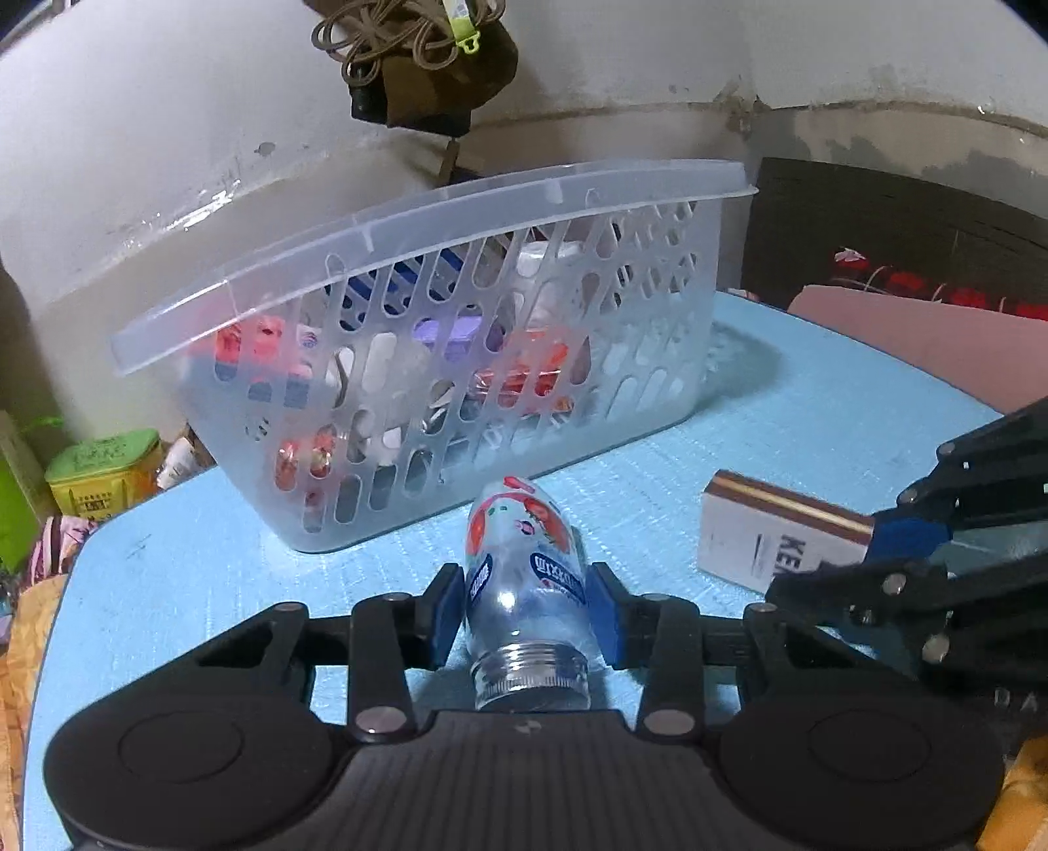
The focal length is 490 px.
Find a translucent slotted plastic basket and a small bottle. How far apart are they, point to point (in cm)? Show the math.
Translucent slotted plastic basket: pixel (405, 353), depth ≈ 16.6 cm
Small bottle: pixel (532, 642), depth ≈ 11.6 cm
Difference in the image plane ≈ 9.4 cm
Depth difference = 16.6 − 11.6 = 5.0 cm
Total distance = √(difference in the image plane² + depth difference²) = √(9.4² + 5.0²) = 10.6 cm
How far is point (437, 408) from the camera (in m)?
0.185
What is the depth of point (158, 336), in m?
0.120
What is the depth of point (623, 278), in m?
0.179
